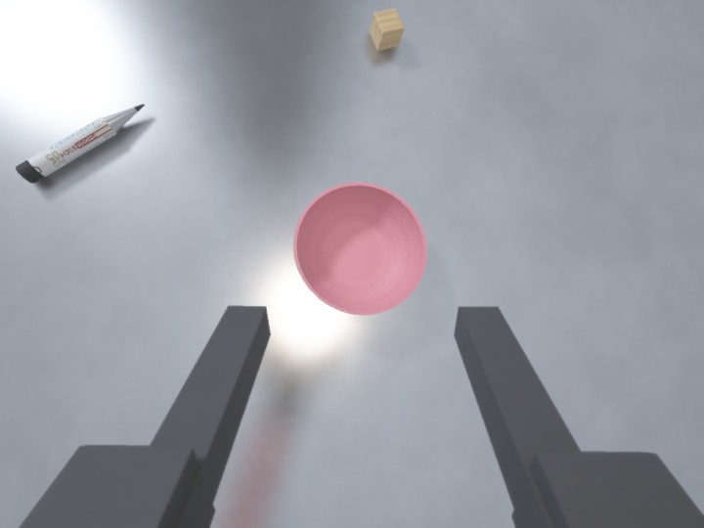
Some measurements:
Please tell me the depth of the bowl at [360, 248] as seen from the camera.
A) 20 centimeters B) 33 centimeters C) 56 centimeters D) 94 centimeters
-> B)
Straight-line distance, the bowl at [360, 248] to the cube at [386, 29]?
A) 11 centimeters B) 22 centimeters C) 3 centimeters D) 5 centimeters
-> B)
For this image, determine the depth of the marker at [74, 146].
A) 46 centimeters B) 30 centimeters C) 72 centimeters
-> B)
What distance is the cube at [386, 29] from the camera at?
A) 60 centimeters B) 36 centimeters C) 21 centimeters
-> B)
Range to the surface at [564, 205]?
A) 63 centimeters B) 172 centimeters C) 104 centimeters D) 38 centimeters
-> D)
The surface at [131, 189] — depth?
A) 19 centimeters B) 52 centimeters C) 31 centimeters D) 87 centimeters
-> C)
